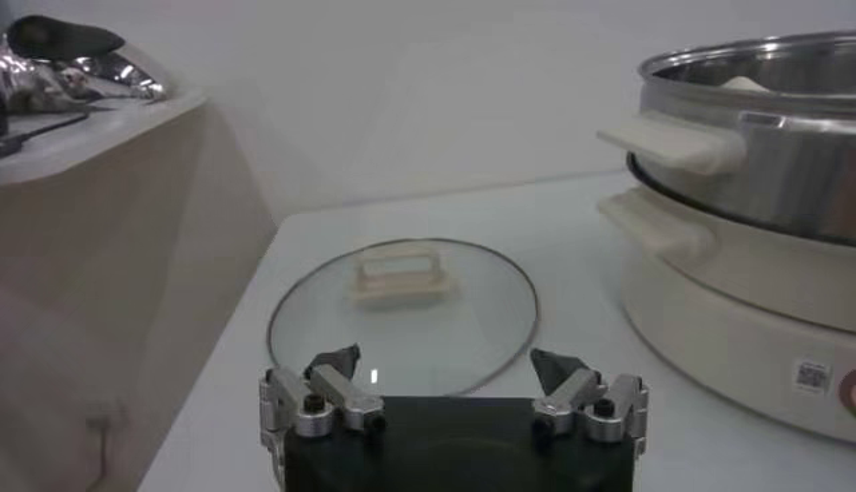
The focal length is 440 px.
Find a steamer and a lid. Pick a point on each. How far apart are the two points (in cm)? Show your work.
Steamer: at (763, 161), depth ≈ 24.0 cm
Lid: at (403, 321), depth ≈ 45.0 cm
Gap across the image ≈ 24.4 cm
Depth gap = 45.0 - 24.0 = 21.0 cm
Total distance = √(gap across the image² + depth gap²) = √(24.4² + 21.0²) = 32.2 cm
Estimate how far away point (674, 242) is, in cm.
28.4
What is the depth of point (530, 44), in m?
0.628
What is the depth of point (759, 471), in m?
0.283
